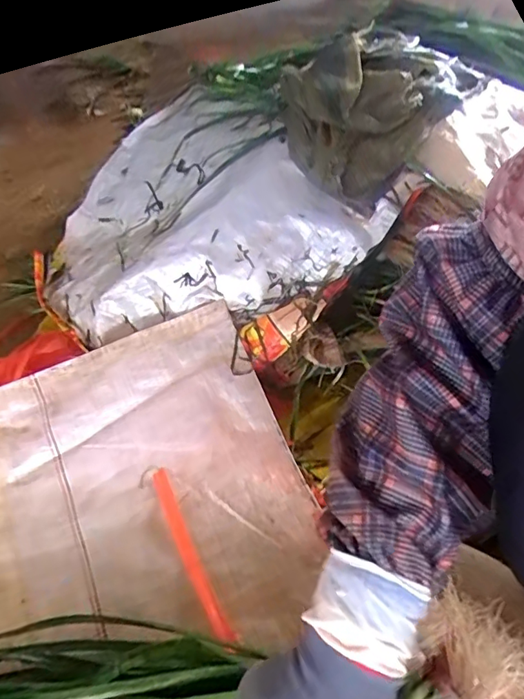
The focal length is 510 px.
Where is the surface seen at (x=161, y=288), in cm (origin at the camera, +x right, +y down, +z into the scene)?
(-12.9, -7.9, 65.6)

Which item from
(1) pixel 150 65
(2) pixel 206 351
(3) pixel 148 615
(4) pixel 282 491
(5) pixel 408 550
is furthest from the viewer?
(1) pixel 150 65

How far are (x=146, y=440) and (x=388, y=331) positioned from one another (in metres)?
0.354

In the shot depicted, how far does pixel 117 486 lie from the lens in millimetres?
584

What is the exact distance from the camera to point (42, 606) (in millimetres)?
507

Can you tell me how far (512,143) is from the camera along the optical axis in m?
0.625

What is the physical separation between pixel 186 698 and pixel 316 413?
35.7cm

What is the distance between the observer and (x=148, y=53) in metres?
1.360

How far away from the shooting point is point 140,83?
4.176 feet

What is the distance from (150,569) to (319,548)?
7.13 inches

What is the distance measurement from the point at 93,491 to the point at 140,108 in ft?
3.514

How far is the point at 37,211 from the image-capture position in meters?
1.115

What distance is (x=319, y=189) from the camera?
0.598 meters

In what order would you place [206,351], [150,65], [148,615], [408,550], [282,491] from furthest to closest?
[150,65], [206,351], [282,491], [148,615], [408,550]

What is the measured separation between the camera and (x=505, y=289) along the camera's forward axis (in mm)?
304

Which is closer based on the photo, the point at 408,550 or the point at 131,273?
the point at 408,550

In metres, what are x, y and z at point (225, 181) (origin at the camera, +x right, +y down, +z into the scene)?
(-0.047, -0.215, 0.654)

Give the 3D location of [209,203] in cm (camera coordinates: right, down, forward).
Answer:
(-6.7, -18.6, 65.2)

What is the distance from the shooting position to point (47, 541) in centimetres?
54.4

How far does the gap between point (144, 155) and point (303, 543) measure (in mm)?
610

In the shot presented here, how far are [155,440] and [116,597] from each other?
0.170m

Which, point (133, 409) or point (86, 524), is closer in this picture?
point (86, 524)
